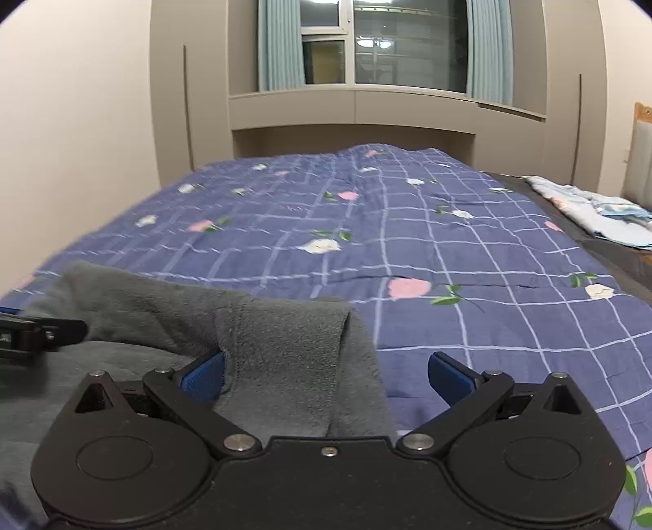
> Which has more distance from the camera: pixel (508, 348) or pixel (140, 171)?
pixel (140, 171)
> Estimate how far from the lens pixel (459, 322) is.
roughly 22.8 cm
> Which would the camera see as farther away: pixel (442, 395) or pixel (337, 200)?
pixel (337, 200)
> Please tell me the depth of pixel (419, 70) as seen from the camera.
roughly 184.3 cm
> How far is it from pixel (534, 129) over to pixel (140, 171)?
roughly 232.2 cm
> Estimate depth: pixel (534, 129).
roughly 130.2 cm
